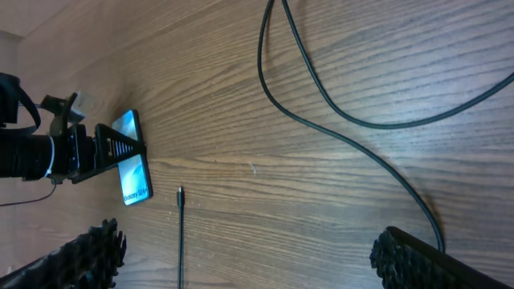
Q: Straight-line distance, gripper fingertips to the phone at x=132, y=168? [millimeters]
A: 400 millimeters
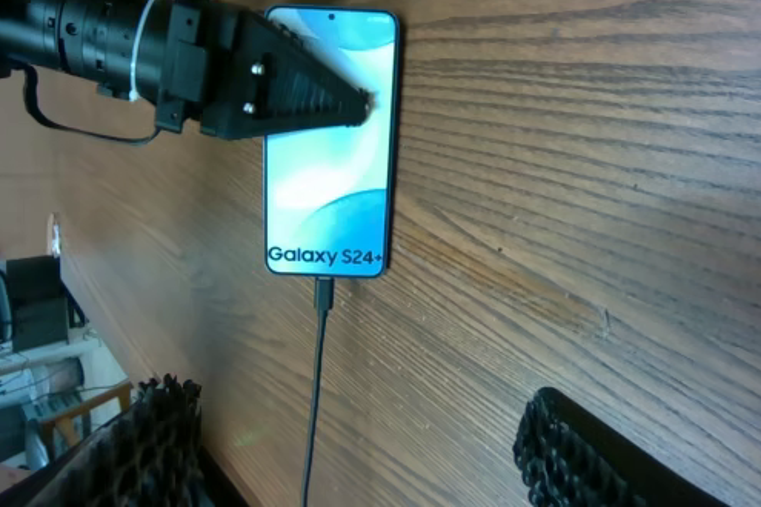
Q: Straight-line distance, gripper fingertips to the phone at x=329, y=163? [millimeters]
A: 223 millimeters
